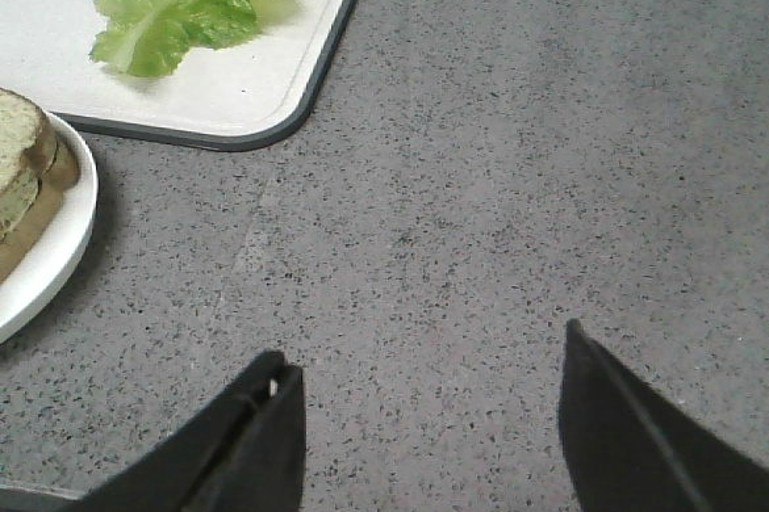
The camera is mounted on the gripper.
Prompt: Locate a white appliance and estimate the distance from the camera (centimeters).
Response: This image doesn't seem to have a white appliance in it.

Prompt: Find the lettuce and give the pixel.
Response: (184, 8)

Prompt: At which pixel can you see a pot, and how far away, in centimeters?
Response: No pot in view, so I can't say.

